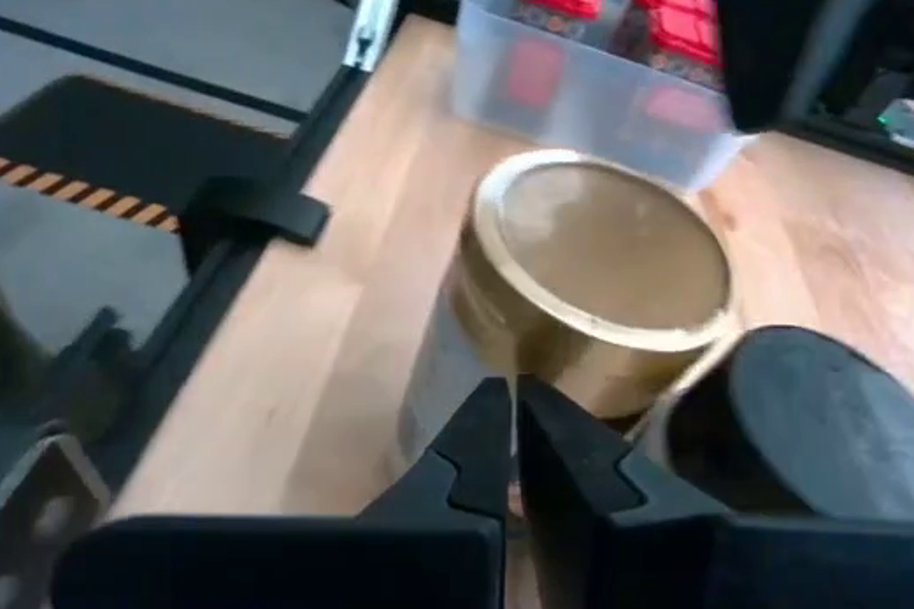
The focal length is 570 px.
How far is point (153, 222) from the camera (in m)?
1.321
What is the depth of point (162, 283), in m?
1.218
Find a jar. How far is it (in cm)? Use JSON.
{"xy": [620, 288], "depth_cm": 12.6}
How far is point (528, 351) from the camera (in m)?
0.110
